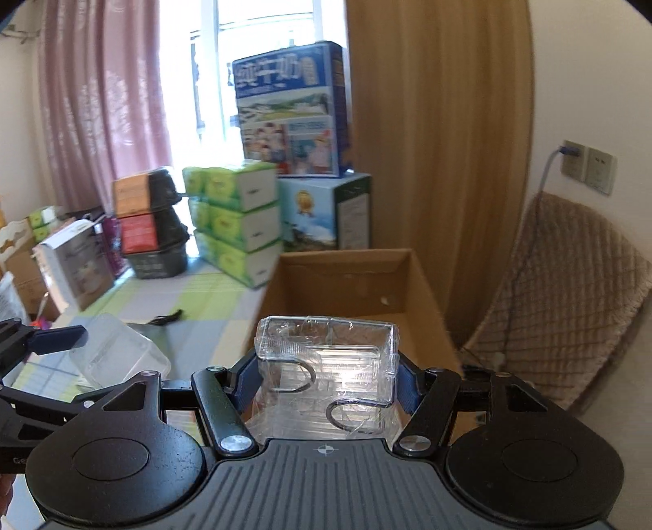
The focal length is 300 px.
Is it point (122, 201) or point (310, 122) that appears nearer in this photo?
point (310, 122)

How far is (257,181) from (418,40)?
50.0 centimetres

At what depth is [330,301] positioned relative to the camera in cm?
52.8

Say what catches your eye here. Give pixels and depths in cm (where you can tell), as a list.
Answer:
- open cardboard box [346, 281]: 50.3 cm
- taped clear holder [326, 367]

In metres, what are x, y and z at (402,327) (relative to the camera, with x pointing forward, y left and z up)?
(0.510, -0.133, -0.077)

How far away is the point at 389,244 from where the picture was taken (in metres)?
0.80

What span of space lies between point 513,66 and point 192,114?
1.57 meters

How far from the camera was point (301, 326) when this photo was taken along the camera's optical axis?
5.62 inches

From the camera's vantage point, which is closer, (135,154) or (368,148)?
(368,148)

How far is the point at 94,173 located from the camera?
1.32 m

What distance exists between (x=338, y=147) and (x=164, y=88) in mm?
1279

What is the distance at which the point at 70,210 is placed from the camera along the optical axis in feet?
4.88

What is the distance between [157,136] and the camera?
4.290 ft

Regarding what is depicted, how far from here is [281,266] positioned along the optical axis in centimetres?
48.5

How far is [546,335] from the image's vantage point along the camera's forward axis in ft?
1.86

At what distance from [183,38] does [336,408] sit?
193.1cm

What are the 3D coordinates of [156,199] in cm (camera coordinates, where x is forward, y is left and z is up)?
(59.6, 38.1, 18.7)

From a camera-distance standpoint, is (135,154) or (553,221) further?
(135,154)
